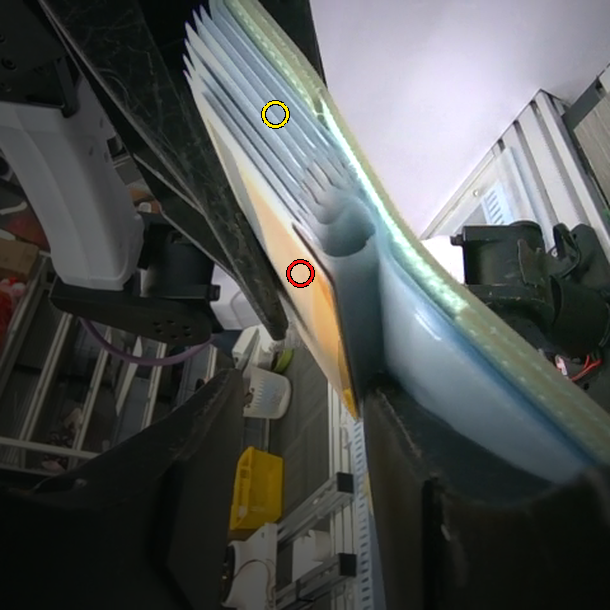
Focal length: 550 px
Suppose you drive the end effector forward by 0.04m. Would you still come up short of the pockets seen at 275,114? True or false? false
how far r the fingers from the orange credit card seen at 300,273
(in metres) 0.038m
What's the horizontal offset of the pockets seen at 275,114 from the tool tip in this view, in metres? left 0.004m
